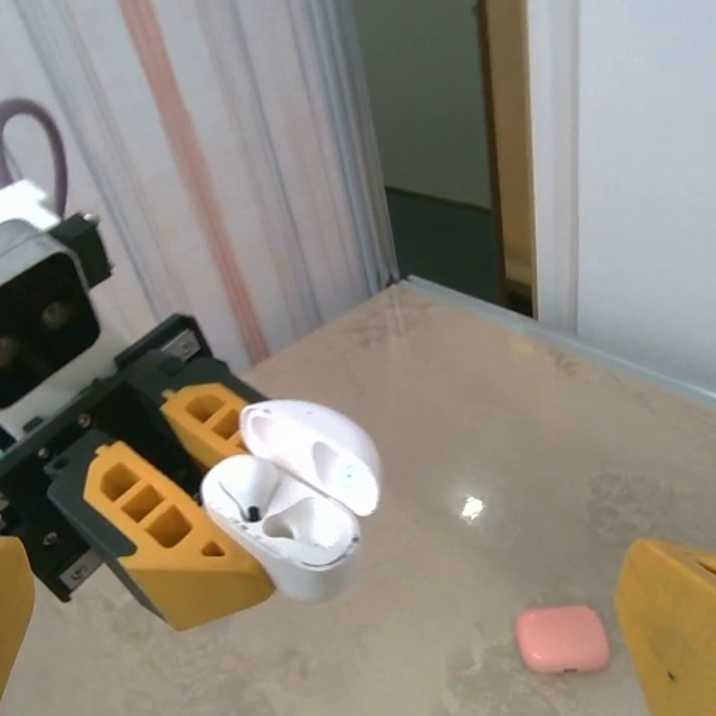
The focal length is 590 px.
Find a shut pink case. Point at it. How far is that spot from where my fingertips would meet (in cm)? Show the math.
Where the fingertips would meet: pixel (322, 566), depth: about 9.4 cm
Shut pink case: pixel (563, 637), depth: about 41.3 cm
Ahead = object depth - fingertip depth = 41.3 - 9.4 = 31.9 cm
Right of the fingertips: about 17.3 cm
Down from the fingertips: about 16.7 cm
Total distance = sqrt(ahead^2 + right^2 + down^2) = sqrt(31.9^2 + 17.3^2 + 16.7^2) = 39.9 cm
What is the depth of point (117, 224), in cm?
72.9
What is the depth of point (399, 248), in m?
2.956
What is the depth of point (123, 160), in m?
0.707
